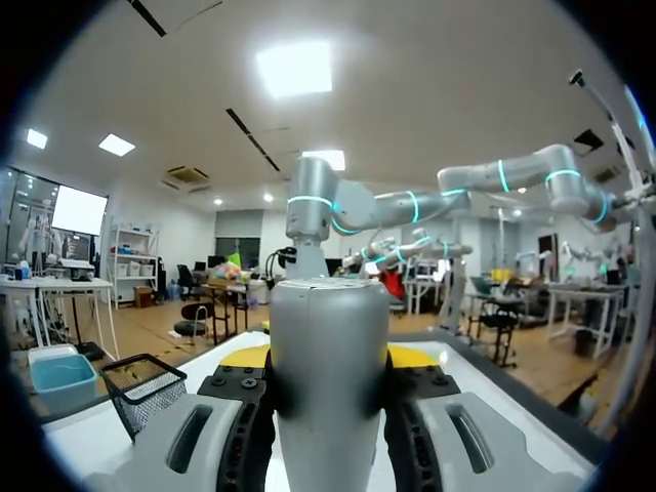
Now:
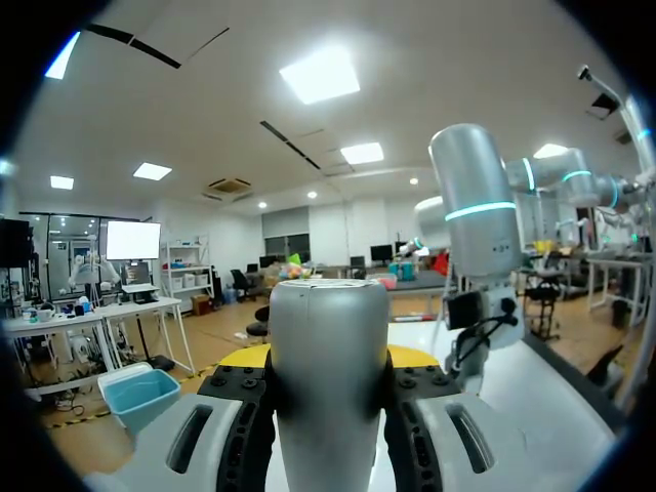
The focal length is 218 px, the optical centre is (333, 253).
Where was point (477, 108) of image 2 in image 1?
[451, 127]
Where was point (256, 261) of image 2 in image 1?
[205, 260]
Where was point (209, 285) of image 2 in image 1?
[154, 277]
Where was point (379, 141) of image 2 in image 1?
[343, 150]
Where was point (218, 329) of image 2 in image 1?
[157, 325]
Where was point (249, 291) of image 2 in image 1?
[193, 290]
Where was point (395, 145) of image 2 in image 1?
[358, 155]
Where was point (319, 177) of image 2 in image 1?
[277, 180]
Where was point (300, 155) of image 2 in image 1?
[261, 152]
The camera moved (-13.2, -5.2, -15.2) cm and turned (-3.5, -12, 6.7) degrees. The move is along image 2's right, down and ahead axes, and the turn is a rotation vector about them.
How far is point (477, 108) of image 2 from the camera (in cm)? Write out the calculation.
In image 1: (451, 127)
Lens distortion: too large to triangulate
Depth by eye ≈ 172.9 cm
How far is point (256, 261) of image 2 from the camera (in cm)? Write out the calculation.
In image 1: (205, 260)
Lens distortion: too large to triangulate
Depth by eye ≈ 584.7 cm
